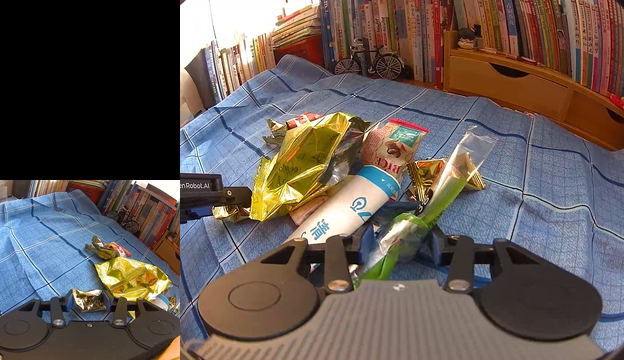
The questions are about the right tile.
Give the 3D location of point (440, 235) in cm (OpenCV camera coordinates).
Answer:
(2.1, 3.1, 10.3)

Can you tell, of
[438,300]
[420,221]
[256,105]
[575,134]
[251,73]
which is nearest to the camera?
[438,300]

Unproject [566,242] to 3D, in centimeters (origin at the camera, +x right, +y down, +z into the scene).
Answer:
(15.3, 6.1, 13.7)

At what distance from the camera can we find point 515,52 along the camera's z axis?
317 mm

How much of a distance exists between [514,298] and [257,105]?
1.992 feet

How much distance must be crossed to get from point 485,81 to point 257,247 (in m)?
0.427

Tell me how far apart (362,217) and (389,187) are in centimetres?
3.3

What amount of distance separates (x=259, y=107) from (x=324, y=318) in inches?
22.13

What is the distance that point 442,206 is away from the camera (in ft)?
0.415

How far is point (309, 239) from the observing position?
0.471 ft

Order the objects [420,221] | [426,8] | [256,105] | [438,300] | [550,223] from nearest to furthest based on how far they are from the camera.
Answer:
1. [438,300]
2. [420,221]
3. [550,223]
4. [426,8]
5. [256,105]

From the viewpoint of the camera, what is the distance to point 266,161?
243 millimetres

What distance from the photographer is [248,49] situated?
0.436 metres

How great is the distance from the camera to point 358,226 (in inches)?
5.79

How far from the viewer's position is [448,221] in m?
0.172

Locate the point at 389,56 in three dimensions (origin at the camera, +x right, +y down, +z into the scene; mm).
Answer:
(-25, -286, 439)

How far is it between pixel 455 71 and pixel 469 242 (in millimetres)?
368

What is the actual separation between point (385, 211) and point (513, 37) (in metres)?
0.411

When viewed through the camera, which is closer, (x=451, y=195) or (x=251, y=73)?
(x=451, y=195)

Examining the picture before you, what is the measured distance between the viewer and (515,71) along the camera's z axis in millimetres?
296

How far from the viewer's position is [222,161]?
0.276 metres

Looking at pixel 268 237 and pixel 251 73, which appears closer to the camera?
pixel 268 237

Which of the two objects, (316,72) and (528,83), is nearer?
(528,83)
